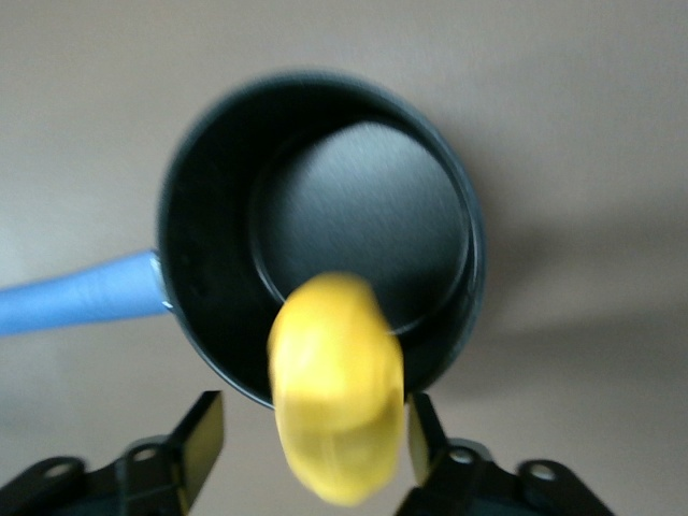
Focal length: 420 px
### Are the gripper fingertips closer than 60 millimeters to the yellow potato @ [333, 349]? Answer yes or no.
Yes.

